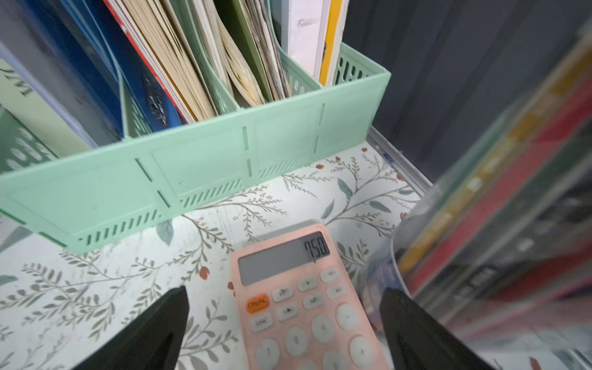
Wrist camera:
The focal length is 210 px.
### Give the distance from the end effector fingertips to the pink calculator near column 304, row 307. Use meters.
The pink calculator near column 304, row 307 is 0.076 meters away.

